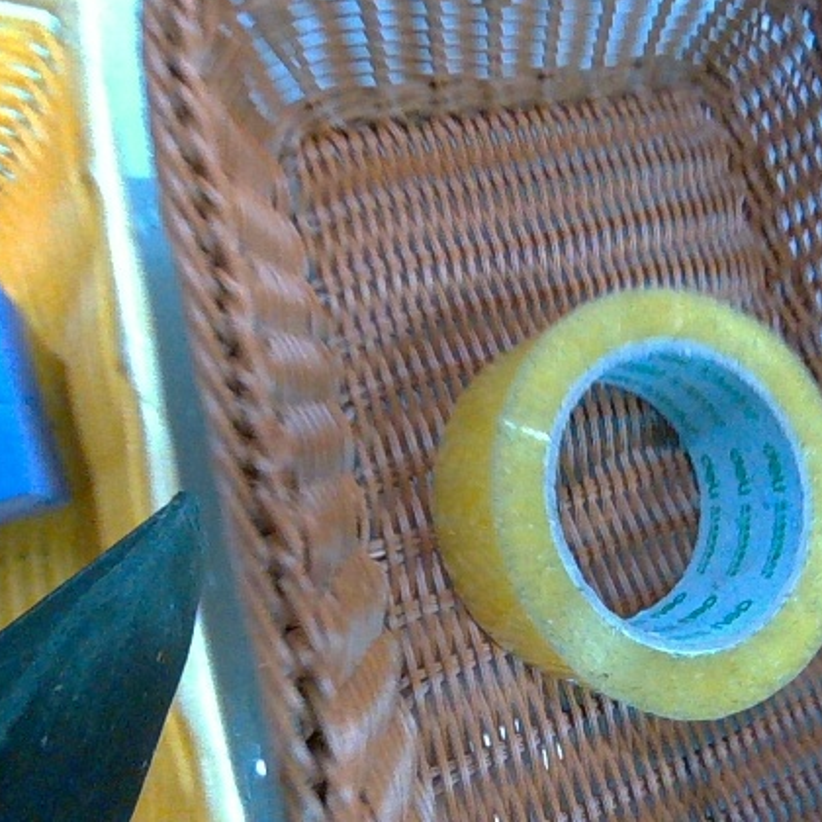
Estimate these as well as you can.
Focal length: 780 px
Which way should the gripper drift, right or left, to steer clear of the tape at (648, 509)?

Left

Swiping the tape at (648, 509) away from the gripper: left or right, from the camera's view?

Right

